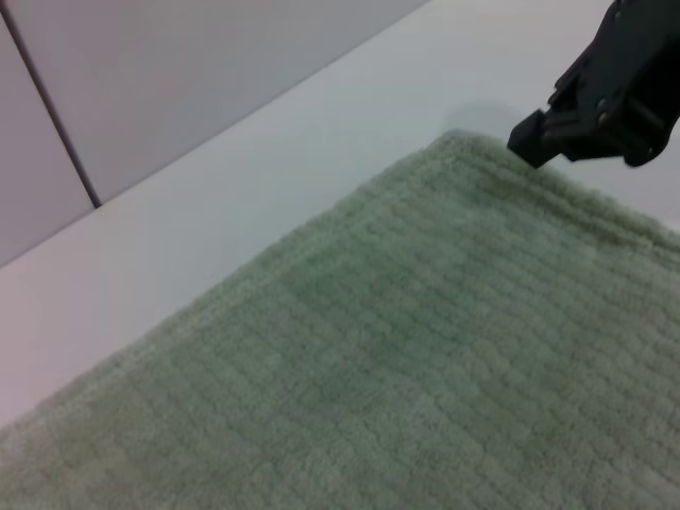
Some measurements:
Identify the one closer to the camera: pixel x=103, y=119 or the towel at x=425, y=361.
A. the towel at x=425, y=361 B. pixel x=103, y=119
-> A. the towel at x=425, y=361
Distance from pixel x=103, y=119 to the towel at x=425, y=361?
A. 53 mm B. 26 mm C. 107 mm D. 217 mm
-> D. 217 mm
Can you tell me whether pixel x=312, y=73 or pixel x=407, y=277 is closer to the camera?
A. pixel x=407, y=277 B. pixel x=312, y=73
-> A. pixel x=407, y=277
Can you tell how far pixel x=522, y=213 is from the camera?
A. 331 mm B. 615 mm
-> A. 331 mm
